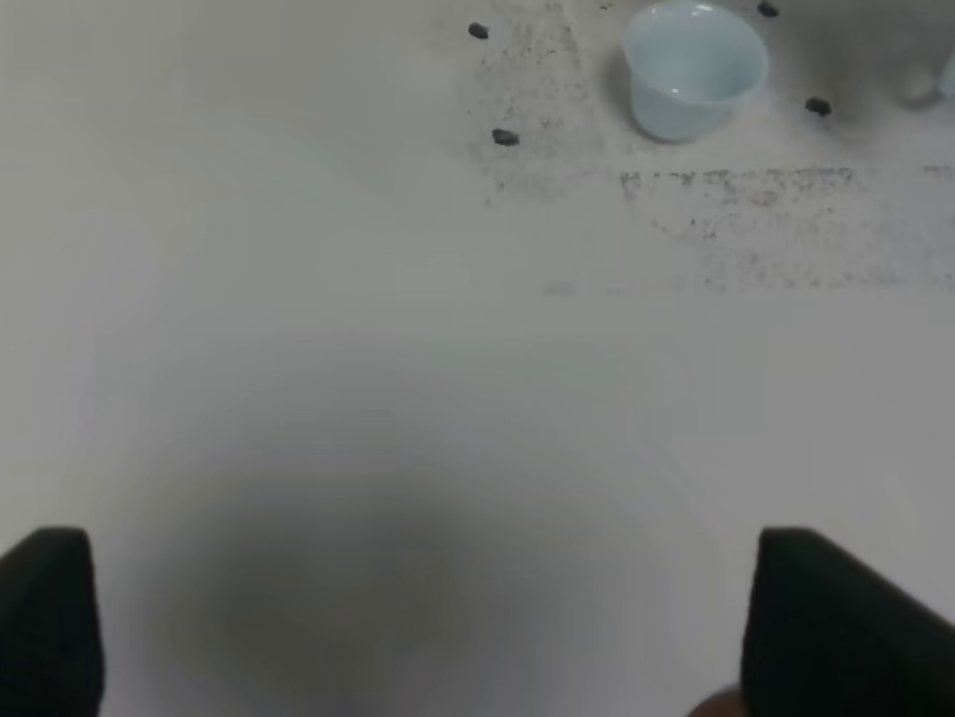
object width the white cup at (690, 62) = 0.053 metres.
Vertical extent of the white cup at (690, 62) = 0.039 metres.
